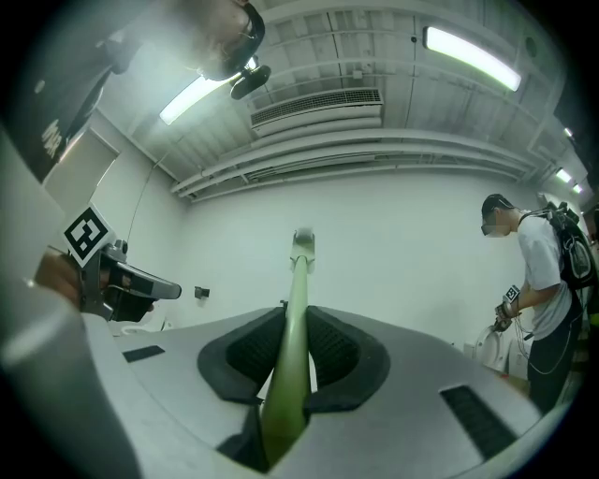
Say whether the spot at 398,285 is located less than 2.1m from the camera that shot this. Yep.
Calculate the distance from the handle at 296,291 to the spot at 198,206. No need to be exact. About 2.88m.
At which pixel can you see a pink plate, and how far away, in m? No pink plate in view, so I can't say.
